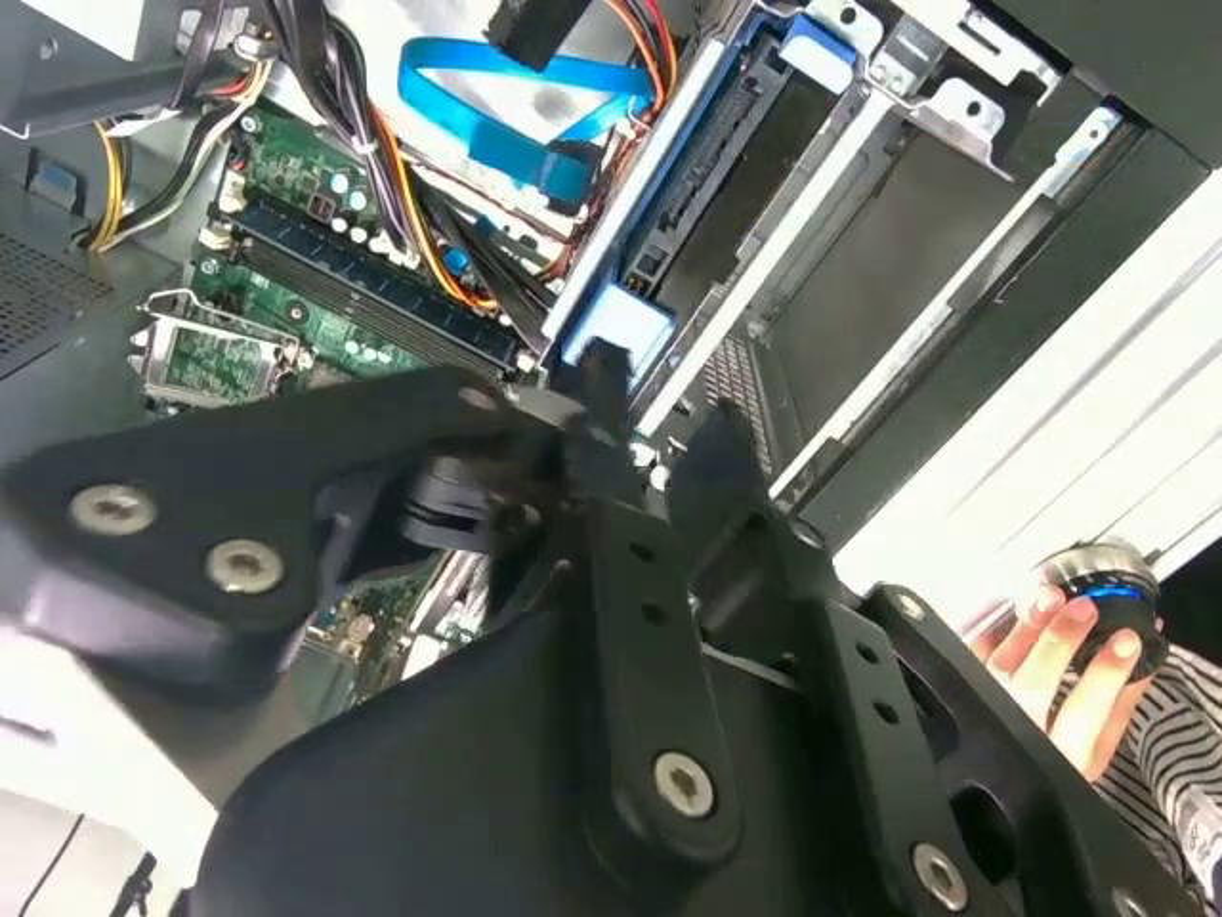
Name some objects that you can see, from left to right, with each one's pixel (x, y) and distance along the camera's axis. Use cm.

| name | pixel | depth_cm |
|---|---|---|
| green motherboard | [275, 153] | 32.4 |
| black RAM module | [287, 249] | 32.2 |
| green motherboard | [340, 350] | 37.1 |
| green motherboard | [369, 625] | 44.1 |

